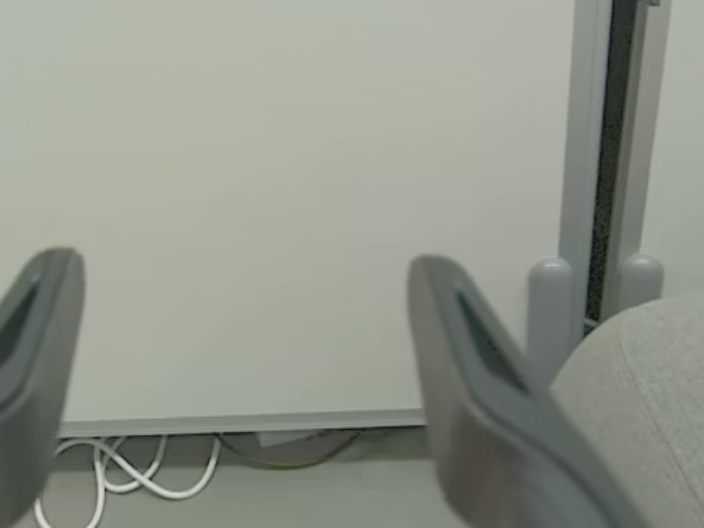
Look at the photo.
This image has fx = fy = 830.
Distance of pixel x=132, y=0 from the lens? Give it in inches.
About 26.1 in.

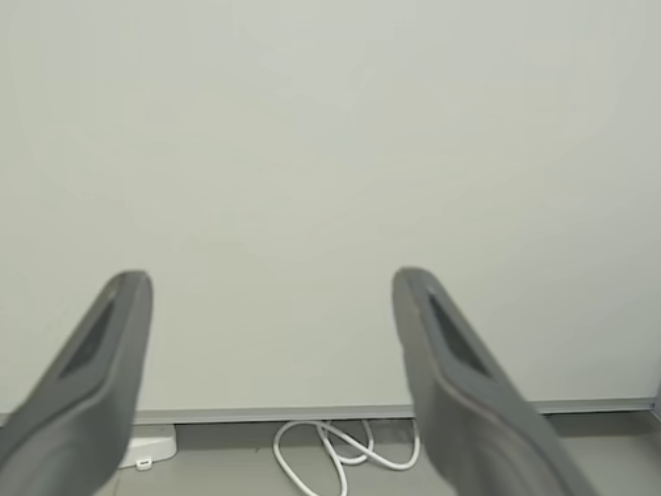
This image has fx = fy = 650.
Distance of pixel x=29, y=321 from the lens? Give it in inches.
About 28.8 in.

